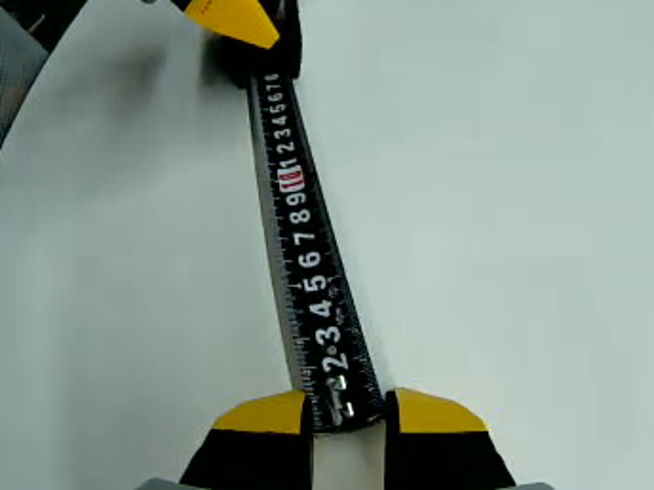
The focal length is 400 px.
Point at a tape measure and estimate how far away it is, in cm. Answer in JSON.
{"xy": [322, 331], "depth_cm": 12.3}
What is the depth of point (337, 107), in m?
0.213
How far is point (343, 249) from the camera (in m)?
0.159
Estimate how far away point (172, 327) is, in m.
0.138
